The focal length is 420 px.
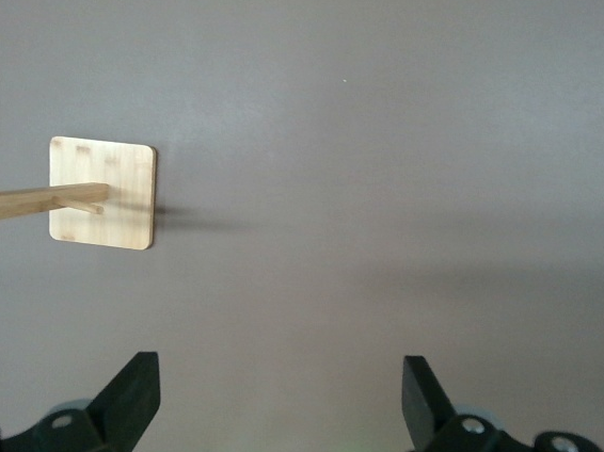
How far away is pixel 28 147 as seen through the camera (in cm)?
64.0

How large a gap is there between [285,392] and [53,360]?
15.35 inches

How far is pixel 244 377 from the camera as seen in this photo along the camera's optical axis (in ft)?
2.20

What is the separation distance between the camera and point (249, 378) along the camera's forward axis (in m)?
0.67

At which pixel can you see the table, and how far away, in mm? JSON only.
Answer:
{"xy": [281, 372], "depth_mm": 665}

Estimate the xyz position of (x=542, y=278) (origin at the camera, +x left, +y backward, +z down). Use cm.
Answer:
(-36.3, -61.6, 8.0)

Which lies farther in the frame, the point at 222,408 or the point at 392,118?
the point at 222,408

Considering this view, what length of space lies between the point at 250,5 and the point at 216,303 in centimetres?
44.8

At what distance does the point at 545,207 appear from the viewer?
60.1 centimetres

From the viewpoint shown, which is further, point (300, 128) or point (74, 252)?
point (74, 252)

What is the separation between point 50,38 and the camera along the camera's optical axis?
2.014 ft

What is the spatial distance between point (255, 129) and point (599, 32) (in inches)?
19.72

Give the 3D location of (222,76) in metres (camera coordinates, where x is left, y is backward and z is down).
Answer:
(0.117, -0.606, -0.220)

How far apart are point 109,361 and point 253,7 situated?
23.60 inches

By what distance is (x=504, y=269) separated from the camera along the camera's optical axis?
0.62 meters

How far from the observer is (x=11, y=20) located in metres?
0.61

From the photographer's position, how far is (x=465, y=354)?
63.9 cm
